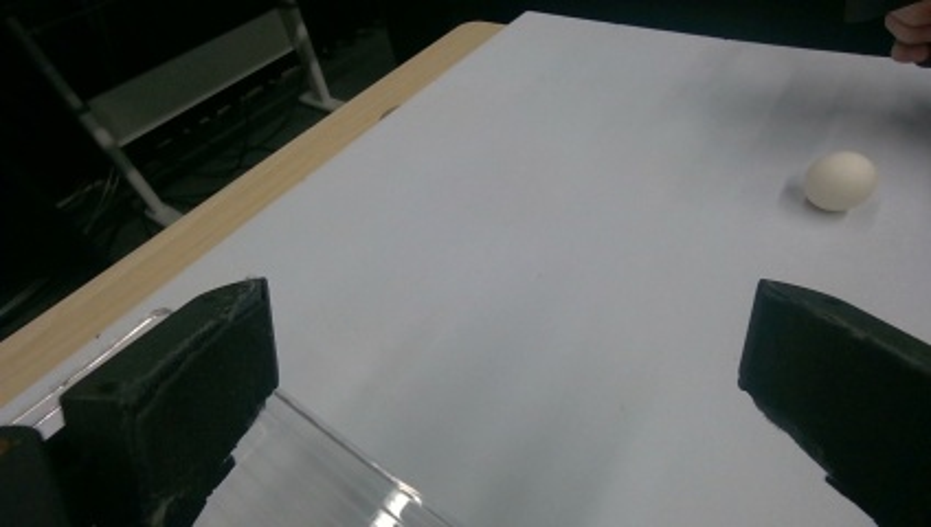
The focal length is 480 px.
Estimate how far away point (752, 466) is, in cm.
23.3
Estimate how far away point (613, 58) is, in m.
0.52
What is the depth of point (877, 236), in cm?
31.6
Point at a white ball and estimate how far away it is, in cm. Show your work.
Location: (842, 172)
Endpoints: (840, 152), (840, 209)
Size in the image = 209 − 152 = 57 px
True size ≈ 3.9 cm
Depth = focal length × true size / size in the image = 480 × 3.9 / 57 = 32.8 cm
